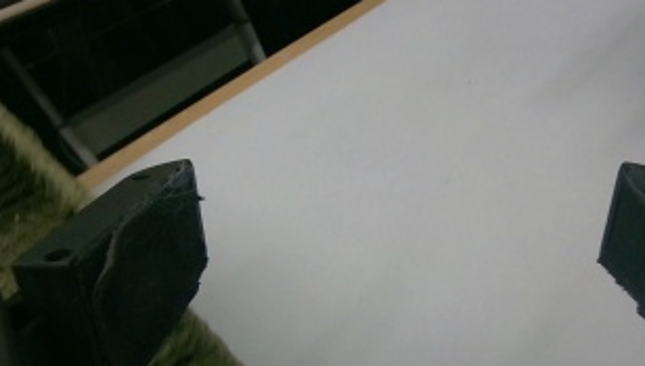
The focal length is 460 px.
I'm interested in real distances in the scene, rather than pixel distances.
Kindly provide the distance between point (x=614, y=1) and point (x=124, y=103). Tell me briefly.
Roughly 155.9 centimeters.

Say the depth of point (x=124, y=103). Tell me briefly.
Roughly 163.8 centimeters from the viewpoint.

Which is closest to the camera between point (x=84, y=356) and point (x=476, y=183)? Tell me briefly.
The nearer one is point (x=84, y=356).

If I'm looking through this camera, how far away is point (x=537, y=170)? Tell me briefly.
25.2 centimeters.

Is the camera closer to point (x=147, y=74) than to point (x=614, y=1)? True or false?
false

